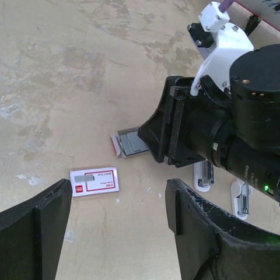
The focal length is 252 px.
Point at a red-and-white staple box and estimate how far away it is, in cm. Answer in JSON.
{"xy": [94, 181], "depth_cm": 36.2}
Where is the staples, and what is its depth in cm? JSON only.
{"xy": [134, 143], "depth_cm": 40.7}
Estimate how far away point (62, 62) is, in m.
0.416
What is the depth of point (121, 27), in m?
0.477
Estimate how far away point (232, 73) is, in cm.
16.1
